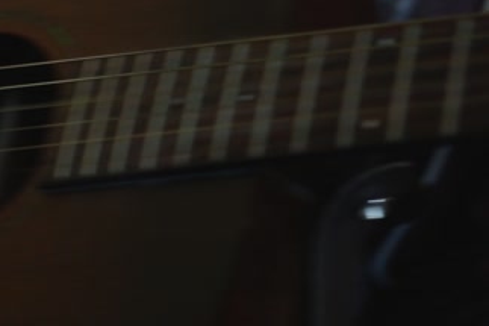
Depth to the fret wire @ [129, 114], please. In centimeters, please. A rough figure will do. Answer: 63 centimeters or so.
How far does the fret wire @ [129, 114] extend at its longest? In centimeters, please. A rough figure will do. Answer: Probably 5 centimeters.
